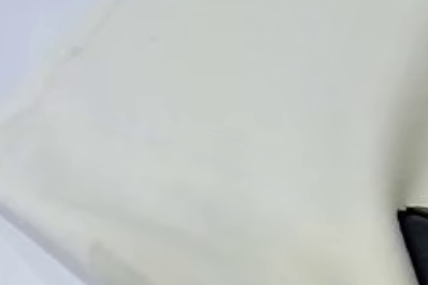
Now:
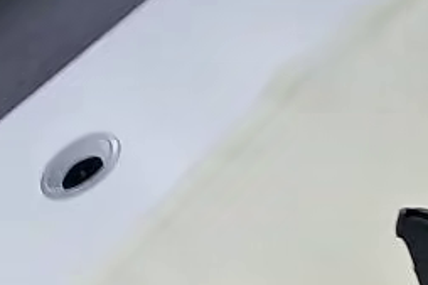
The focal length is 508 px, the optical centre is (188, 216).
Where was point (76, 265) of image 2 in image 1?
out of view
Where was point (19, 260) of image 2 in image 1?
out of view
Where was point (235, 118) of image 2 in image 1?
out of view
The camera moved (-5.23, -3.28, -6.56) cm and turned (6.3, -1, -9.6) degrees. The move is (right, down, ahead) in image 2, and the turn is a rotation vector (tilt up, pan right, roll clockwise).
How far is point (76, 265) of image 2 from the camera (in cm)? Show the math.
Match in image 1: out of view, so can't triangulate
Depth by eye ~ 31.0 cm
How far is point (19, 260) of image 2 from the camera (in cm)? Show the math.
Match in image 1: out of view, so can't triangulate
Depth by eye ~ 34.3 cm
